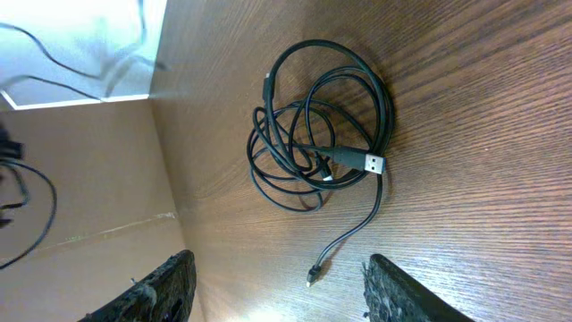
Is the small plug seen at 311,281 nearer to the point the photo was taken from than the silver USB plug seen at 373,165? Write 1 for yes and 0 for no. 0
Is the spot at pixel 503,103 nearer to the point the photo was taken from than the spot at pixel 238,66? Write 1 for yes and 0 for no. 1
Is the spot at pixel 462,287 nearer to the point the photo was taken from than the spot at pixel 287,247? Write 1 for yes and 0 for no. 1
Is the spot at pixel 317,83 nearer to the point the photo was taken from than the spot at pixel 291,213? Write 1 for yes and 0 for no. 1
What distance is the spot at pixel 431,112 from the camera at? 0.177 m.
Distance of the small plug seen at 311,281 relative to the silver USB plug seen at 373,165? 0.170 m.
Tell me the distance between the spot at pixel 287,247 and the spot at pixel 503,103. 0.282 m.
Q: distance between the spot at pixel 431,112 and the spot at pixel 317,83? 0.088 m.
